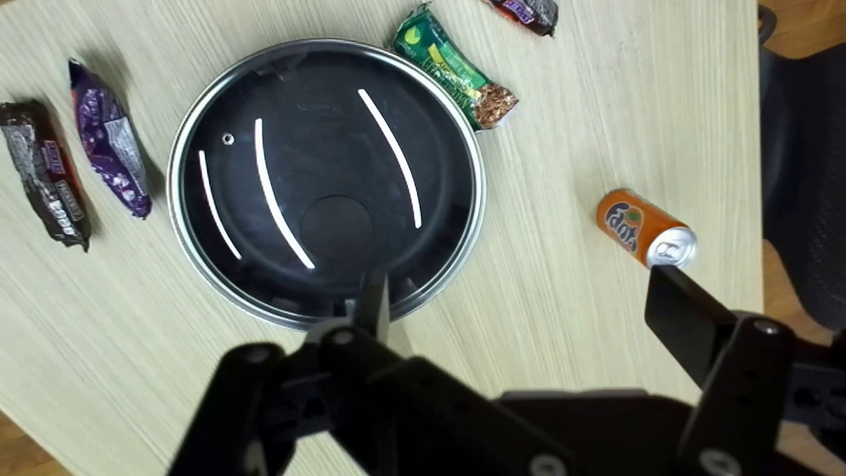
grip width for the cylindrical orange metal Fanta can ... 0.053 m.
est. distance the lid @ (327, 186) to the cylindrical orange metal Fanta can @ (659, 240) ... 0.325 m.
length of the cylindrical orange metal Fanta can ... 0.116 m.
